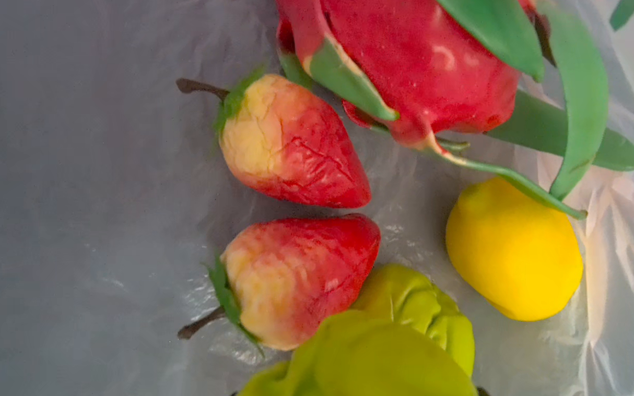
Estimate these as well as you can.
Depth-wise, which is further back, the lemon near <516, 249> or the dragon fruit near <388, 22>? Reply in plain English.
Between the lemon near <516, 249> and the dragon fruit near <388, 22>, the one lying at greater depth is the lemon.
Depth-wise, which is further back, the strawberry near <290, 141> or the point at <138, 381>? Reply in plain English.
Between the strawberry near <290, 141> and the point at <138, 381>, the one lying at greater depth is the point at <138, 381>.
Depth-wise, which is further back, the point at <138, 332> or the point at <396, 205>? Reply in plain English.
Between the point at <138, 332> and the point at <396, 205>, the one lying at greater depth is the point at <396, 205>.
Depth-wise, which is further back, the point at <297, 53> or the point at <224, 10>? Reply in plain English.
Between the point at <297, 53> and the point at <224, 10>, the one lying at greater depth is the point at <224, 10>.
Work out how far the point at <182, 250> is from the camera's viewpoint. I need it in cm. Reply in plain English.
The scene depth at the point at <182, 250> is 16.7 cm.
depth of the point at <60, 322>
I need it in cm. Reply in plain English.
The point at <60, 322> appears at a camera distance of 15.3 cm.
